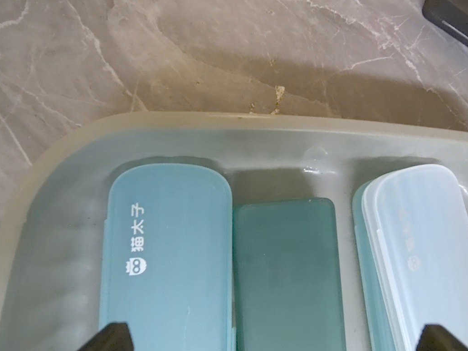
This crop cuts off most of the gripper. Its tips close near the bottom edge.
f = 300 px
**Question:** The gripper needs to line up with the light blue case near x=165, y=278; what side-to-side move does that take (centimetres)? No need to be exact.
**Answer:** 6 cm left

**Question:** how far away is the light blue case near x=165, y=278 from the camera in this shot
Measure in centimetres. No need to be exact.
**Answer:** 18 cm

